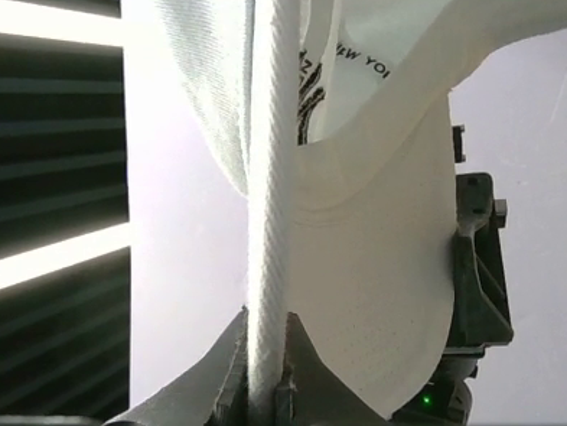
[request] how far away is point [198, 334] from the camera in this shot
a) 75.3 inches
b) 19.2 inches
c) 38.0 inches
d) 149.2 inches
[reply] c
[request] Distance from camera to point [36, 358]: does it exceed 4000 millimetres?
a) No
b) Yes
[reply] a
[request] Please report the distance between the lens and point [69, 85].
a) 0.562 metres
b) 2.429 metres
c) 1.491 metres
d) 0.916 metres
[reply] b
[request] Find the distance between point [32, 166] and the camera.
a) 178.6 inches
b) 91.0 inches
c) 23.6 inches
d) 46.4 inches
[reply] b
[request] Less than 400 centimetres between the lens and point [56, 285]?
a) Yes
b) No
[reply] a
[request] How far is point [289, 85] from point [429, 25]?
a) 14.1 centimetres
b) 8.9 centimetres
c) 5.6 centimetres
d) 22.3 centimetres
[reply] a
